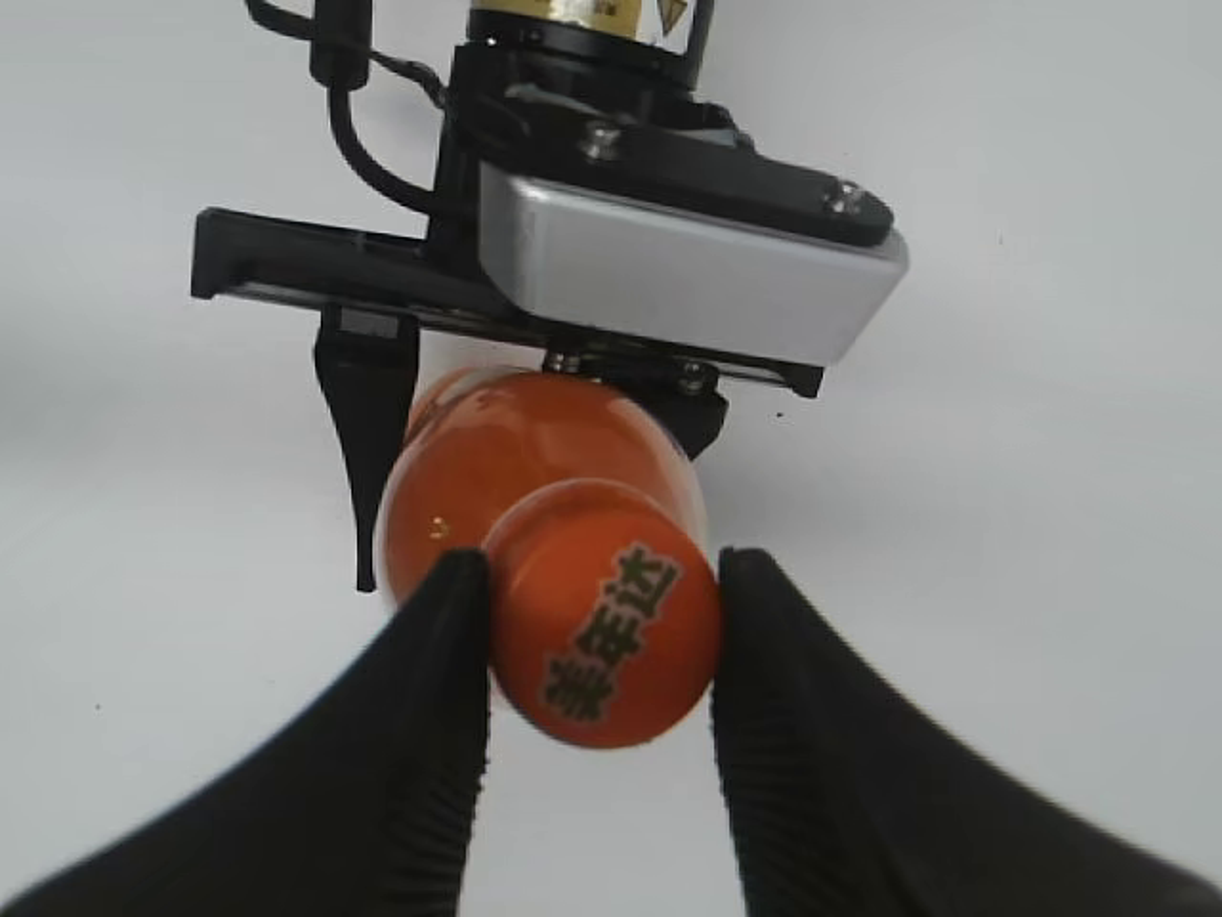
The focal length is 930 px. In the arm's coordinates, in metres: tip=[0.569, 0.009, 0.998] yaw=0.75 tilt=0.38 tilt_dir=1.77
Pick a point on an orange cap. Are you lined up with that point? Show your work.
Orange cap: at (604, 593)
Where the gripper would land: (606, 621)
Error right in the picture ~ -0.002 m
Error up in the picture ~ 0.008 m
Picture right, in the arm's axes = (cos(yaw), sin(yaw)) = (cos(0.75), sin(0.75)) = (0.732, 0.682)
Picture up, in the arm's axes = (-sin(yaw), cos(yaw)) = (-0.682, 0.732)
Move = error right * picture right + error up * picture up = -0.002 * (0.732, 0.682) + 0.008 * (-0.682, 0.732) = (-0.007, 0.004) m
Goal = tip + move = (0.569, 0.009) + (-0.007, 0.004) = (0.562, 0.013) m
Length of the move = sqrt((-0.007)**2 + 0.004**2) = 0.008 m
Lined up (within 0.02 m)? 0.008 < 0.02, so yes
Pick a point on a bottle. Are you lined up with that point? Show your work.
Bottle: at (541, 469)
Where the gripper would land: (606, 621)
Error right in the picture ~ -0.003 m
Error up in the picture ~ 0.015 m
Picture right, in the arm's axes = (cos(yaw), sin(yaw)) = (cos(0.75), sin(0.75)) = (0.732, 0.682)
Picture up, in the arm's axes = (-sin(yaw), cos(yaw)) = (-0.682, 0.732)
Move = error right * picture right + error up * picture up = -0.003 * (0.732, 0.682) + 0.015 * (-0.682, 0.732) = (-0.012, 0.009) m
Goal = tip + move = (0.569, 0.009) + (-0.012, 0.009) = (0.557, 0.018) m
Length of the move = sqrt((-0.012)**2 + 0.009**2) = 0.015 m
Lined up (within 0.02 m)? 0.015 < 0.02, so yes
